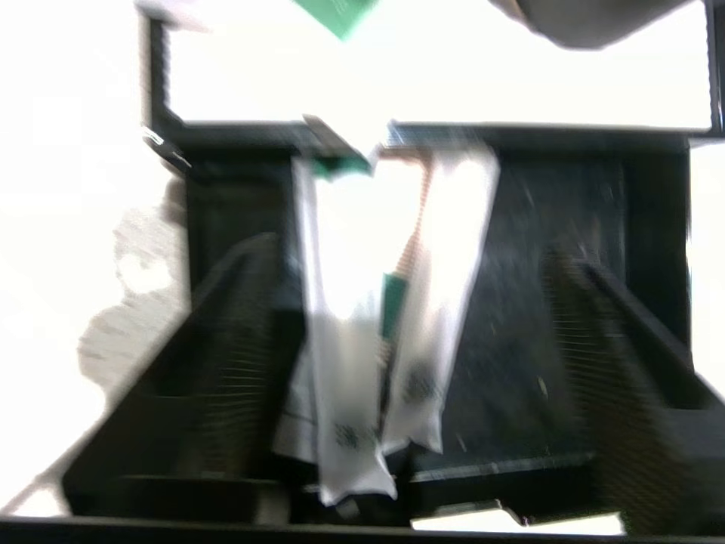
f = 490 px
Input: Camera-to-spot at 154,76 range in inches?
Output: 6.6 inches
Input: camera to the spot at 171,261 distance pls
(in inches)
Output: 8.7 inches
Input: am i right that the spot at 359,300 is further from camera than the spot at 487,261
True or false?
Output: false
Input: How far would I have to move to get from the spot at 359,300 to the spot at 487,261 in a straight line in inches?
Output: 2.9 inches
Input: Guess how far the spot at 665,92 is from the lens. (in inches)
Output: 7.7 inches
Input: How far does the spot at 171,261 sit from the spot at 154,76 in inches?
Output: 3.2 inches
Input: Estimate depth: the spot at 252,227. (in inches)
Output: 8.9 inches
